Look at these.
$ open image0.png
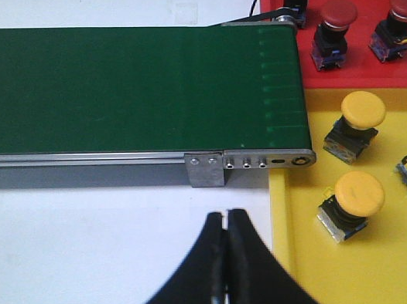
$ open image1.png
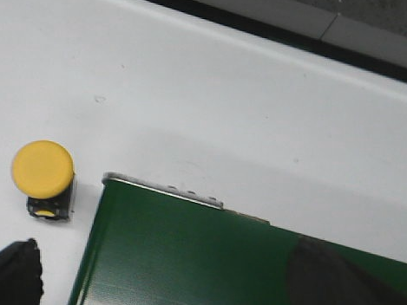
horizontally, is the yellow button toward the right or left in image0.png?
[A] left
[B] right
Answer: B
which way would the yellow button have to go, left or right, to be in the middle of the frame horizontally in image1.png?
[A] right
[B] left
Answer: A
